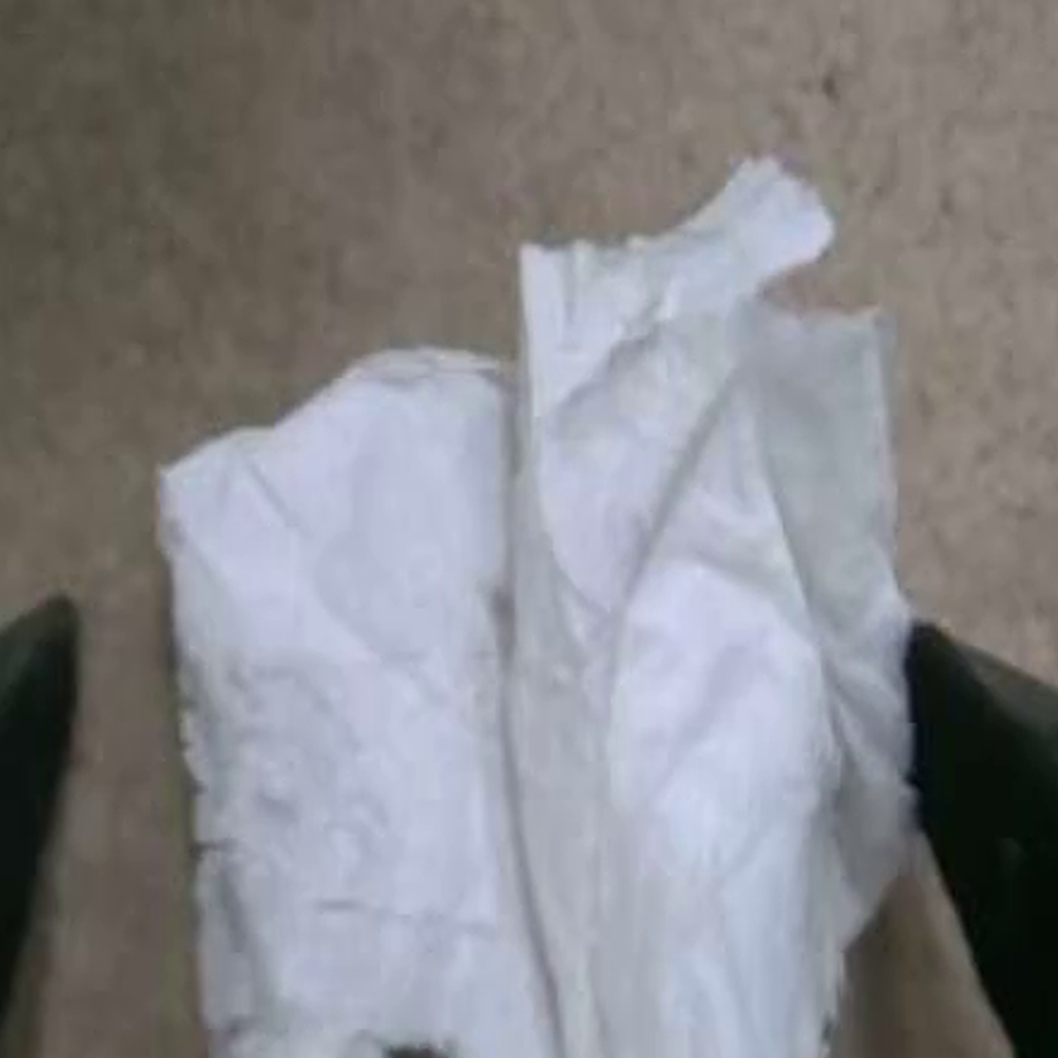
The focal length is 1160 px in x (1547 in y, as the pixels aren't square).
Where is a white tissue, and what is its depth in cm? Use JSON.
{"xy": [544, 692], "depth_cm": 12.2}
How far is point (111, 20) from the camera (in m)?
0.16
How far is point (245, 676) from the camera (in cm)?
12.5
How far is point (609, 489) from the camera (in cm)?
12.8
